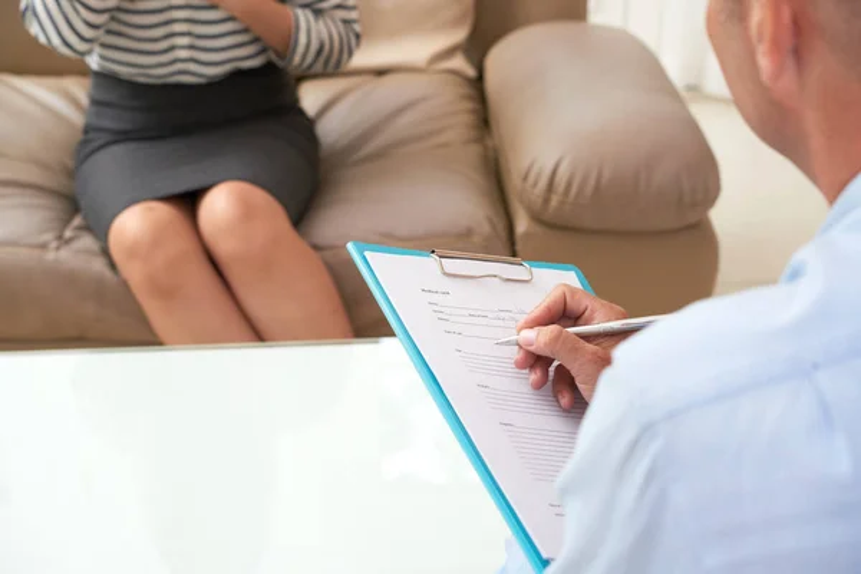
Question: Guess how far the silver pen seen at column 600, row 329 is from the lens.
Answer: 119.5 centimeters

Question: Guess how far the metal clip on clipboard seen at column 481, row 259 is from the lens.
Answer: 135.6 centimeters

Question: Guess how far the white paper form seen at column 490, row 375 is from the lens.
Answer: 122.4 centimeters

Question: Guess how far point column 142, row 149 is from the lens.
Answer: 188.6 centimeters

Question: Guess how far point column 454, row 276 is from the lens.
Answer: 132.7 centimeters

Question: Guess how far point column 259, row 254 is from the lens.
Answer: 175.3 centimeters

